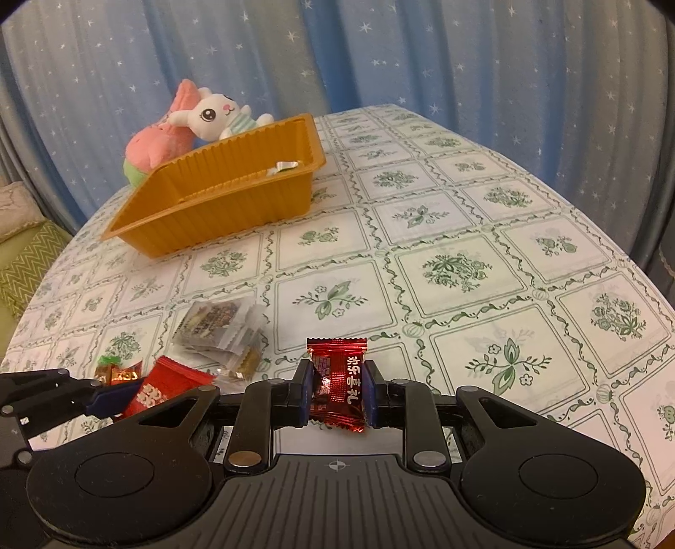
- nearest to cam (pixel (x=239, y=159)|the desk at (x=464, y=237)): the desk at (x=464, y=237)
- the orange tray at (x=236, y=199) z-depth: 293 mm
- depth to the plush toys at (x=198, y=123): 481 mm
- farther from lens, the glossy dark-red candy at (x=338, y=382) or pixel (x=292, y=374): pixel (x=292, y=374)
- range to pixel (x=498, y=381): 159 mm
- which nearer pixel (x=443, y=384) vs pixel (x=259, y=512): pixel (x=259, y=512)
